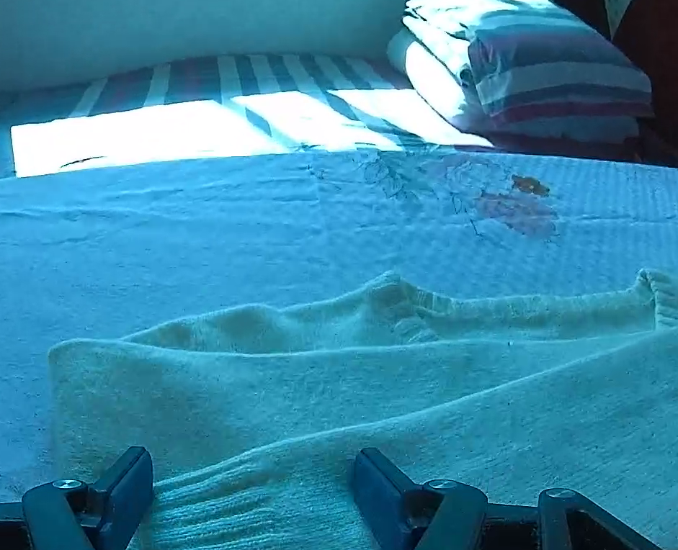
The actual distance between the spot at column 573, row 170 and the striped sheet at column 241, row 82 is close to 1264 mm.
The small cream knit sweater at column 435, row 402 lies at a distance from the ribbed cuff at column 254, row 540 of about 88 mm.
Of the small cream knit sweater at column 435, row 402 and the spot at column 454, row 21, the more distant from the viewpoint is the spot at column 454, row 21.
In the comparison between the spot at column 362, row 91 and the spot at column 489, row 279, the closer to the camera is the spot at column 489, row 279.
When the ribbed cuff at column 254, row 540 and the striped sheet at column 241, row 82 are compared by distance to the camera, the closer is the ribbed cuff.
A straight line from the spot at column 362, row 91 to the spot at column 489, row 279 would be 1291 mm long.
In camera coordinates, the spot at column 545, row 187 has a depth of 373 mm.
The depth at the spot at column 576, row 254 is 302 mm.
